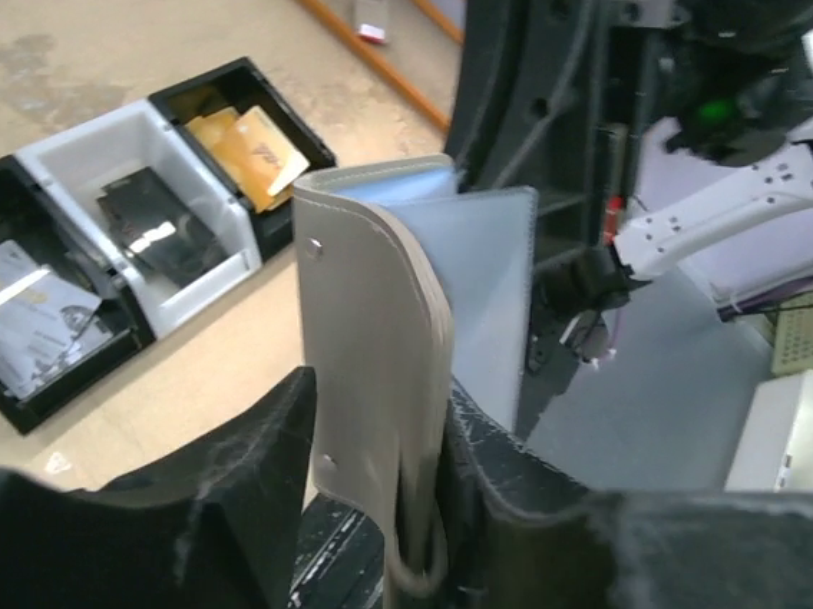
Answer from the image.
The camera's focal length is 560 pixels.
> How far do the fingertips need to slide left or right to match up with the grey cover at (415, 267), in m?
Right by 0.010 m
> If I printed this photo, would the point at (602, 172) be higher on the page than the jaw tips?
Yes
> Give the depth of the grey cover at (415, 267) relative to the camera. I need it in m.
0.119 m
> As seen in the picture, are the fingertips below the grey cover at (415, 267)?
Yes
